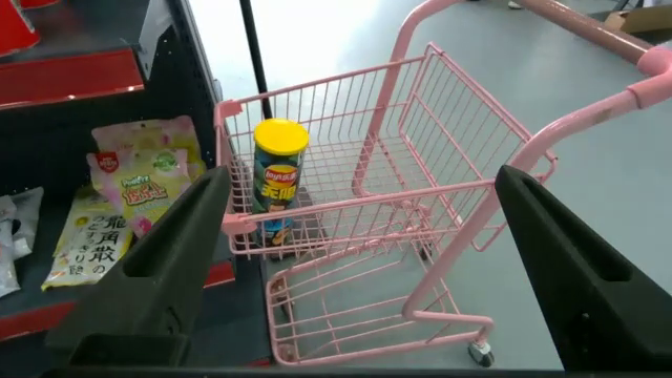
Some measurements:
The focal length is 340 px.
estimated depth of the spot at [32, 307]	60.5 cm
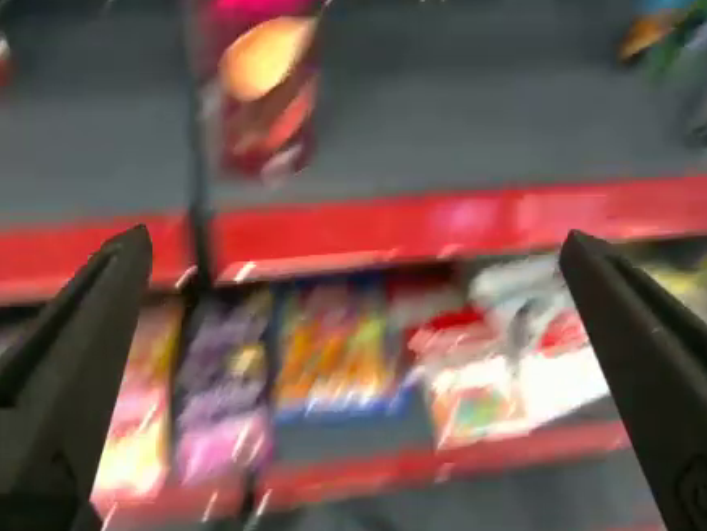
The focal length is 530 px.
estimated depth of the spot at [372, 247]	33.4 cm
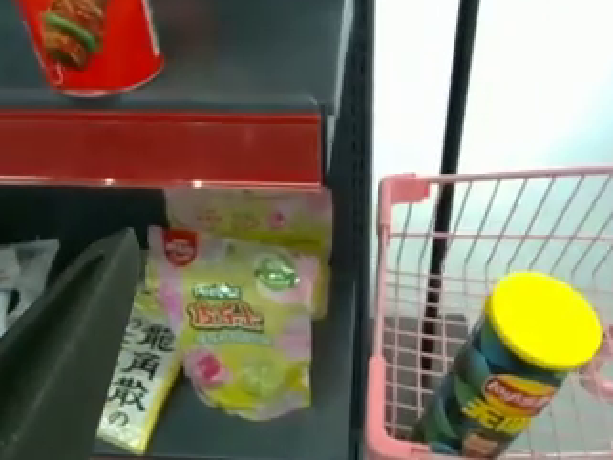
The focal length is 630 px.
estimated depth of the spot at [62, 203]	81.5 cm
